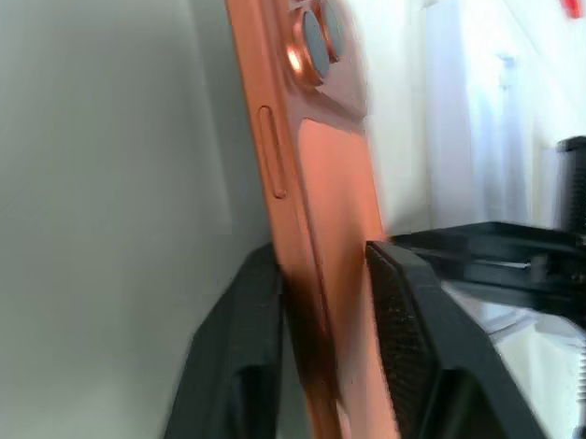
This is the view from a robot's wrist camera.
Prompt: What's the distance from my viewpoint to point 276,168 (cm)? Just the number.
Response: 7.3

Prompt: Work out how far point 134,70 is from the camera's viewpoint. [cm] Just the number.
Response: 8.4

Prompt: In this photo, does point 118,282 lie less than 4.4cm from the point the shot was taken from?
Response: No.

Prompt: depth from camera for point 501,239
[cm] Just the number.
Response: 14.1

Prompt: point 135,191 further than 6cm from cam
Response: Yes.

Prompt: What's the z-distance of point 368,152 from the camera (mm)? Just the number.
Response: 128

